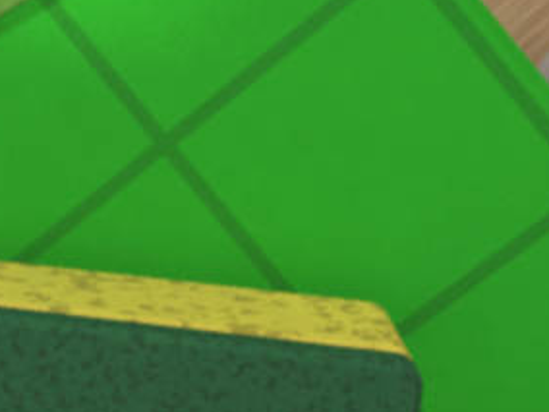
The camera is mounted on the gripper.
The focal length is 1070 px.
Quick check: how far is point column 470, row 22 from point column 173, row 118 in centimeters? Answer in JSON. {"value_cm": 4.4}
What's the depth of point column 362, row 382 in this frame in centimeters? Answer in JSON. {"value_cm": 12.9}
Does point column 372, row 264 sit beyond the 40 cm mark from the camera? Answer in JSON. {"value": false}
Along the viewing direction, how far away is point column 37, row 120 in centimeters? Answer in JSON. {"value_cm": 15.7}
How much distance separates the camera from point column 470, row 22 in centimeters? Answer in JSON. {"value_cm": 15.7}
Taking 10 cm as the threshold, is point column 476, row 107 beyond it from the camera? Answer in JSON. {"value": true}
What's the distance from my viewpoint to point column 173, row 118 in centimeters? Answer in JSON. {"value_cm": 15.7}
